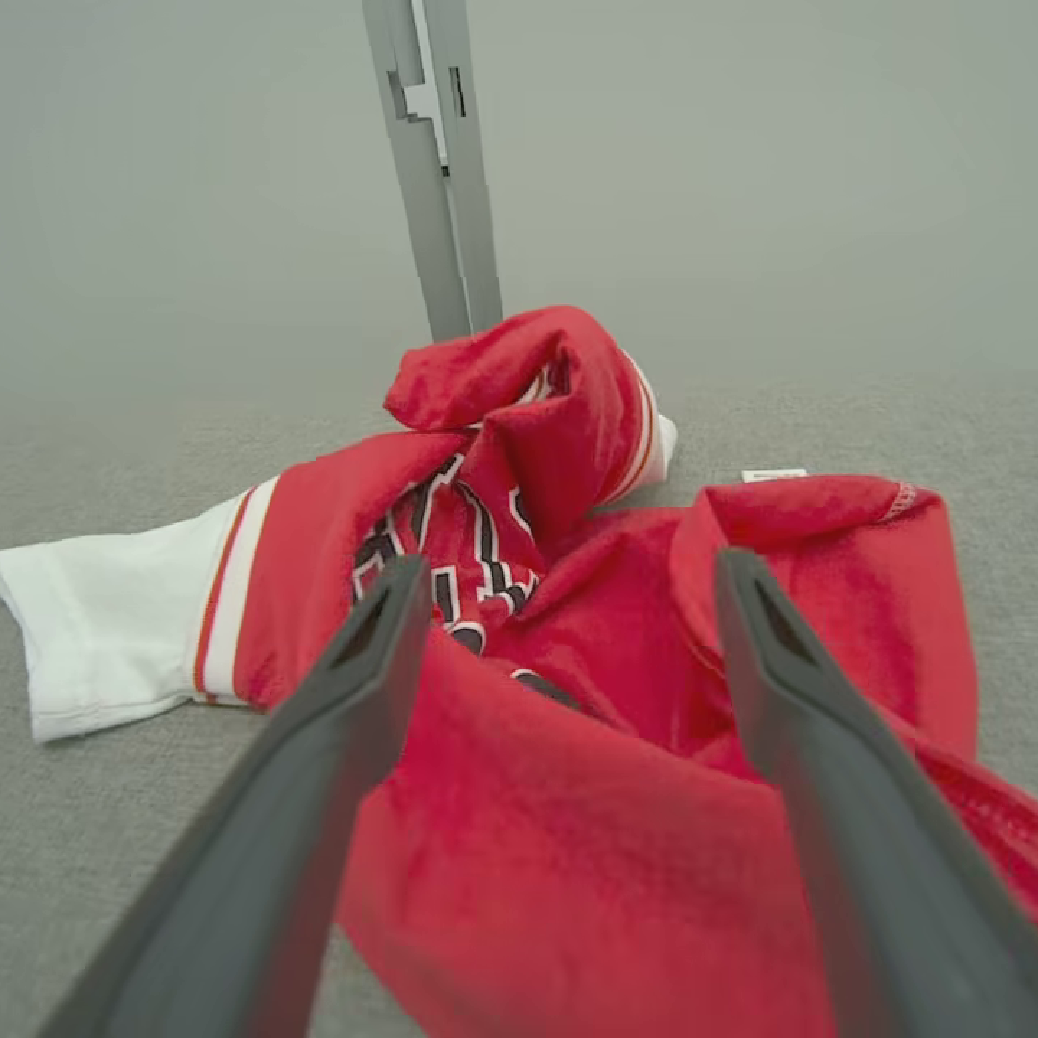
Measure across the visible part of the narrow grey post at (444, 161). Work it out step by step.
Real size ~ 7.7 cm
Endpoints: (395, 171), (480, 155)
Size in pixels = sqrt((480 - 395)**2 + (171 - 155)**2) = 86 px
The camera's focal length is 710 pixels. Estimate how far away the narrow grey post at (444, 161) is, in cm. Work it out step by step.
Depth = focal length * real size / size in pixels = 710 * 7.7 / 86 = 63.6 cm
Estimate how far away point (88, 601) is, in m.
0.242
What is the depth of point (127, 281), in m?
0.711
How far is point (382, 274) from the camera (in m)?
0.673
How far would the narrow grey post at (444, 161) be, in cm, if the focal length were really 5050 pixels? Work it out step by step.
Depth = focal length * real size / size in pixels = 5050 * 7.7 / 86 = 452.2 cm
